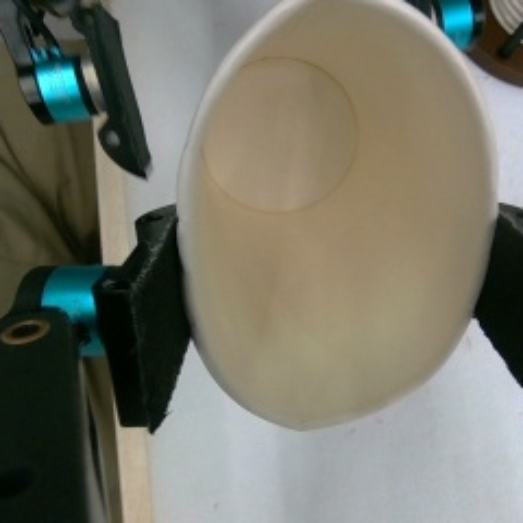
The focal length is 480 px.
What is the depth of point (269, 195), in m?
0.165
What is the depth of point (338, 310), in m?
0.134
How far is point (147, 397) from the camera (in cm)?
7.9
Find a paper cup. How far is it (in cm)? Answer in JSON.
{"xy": [336, 219], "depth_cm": 16.1}
